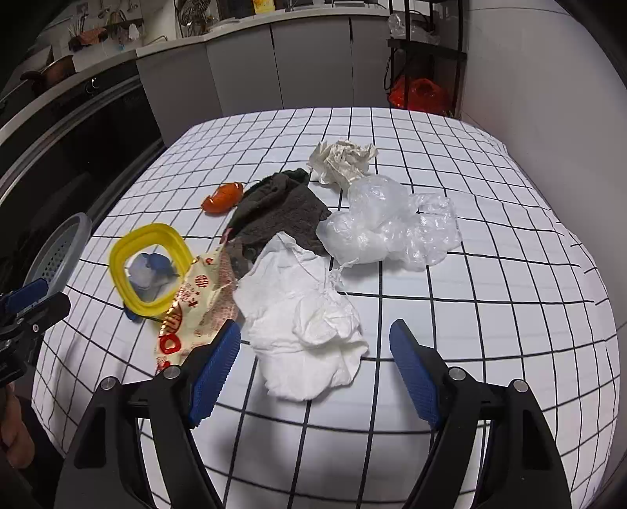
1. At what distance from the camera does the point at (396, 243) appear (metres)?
0.171 metres.
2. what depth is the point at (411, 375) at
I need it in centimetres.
8.5 centimetres.
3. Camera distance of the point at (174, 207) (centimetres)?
26.9 centimetres.
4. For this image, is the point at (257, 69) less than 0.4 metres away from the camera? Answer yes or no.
No.
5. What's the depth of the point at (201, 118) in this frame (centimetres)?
90.8 centimetres.
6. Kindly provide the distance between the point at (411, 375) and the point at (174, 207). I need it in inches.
12.3 inches.
